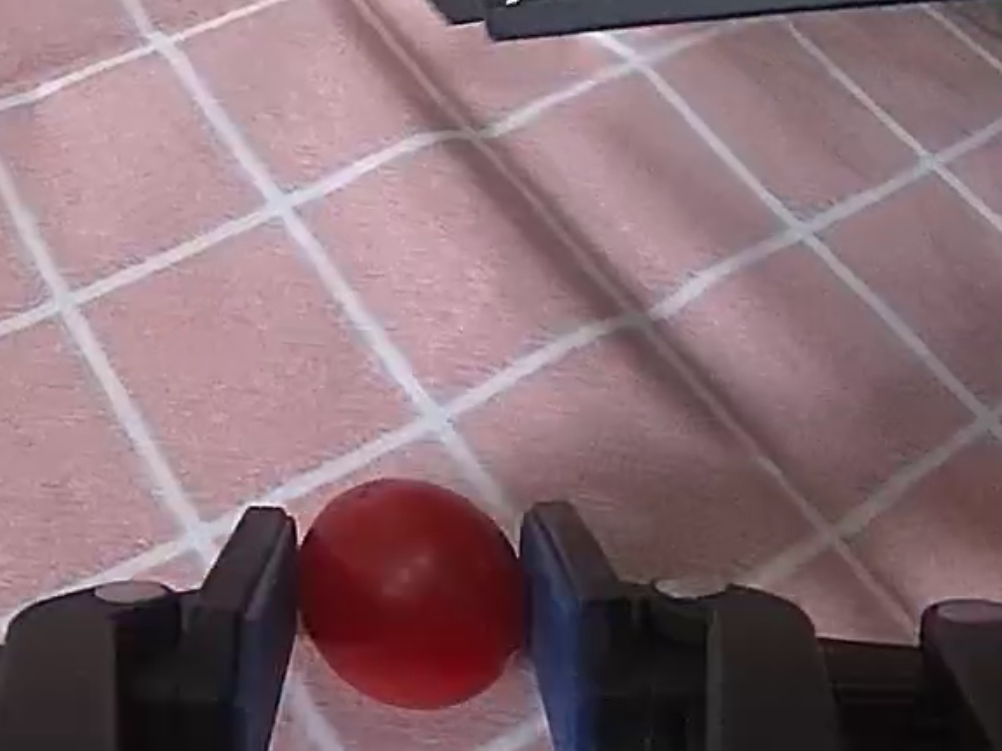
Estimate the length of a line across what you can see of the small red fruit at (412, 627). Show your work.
Actual span ~ 2.6 cm
Edge pixels: (412, 480), (412, 711)
Span in pixels = 711 - 480 = 231 px
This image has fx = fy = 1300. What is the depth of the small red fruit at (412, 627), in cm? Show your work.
Depth = focal length * actual span / span in pixels = 1300 * 2.6 / 231 = 14.6 cm
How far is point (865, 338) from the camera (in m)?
0.208
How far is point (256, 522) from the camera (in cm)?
13.9
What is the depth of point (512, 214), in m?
0.219
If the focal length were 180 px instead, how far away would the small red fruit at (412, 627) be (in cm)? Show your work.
Depth = focal length * actual span / span in pixels = 180 * 2.6 / 231 = 2.0 cm
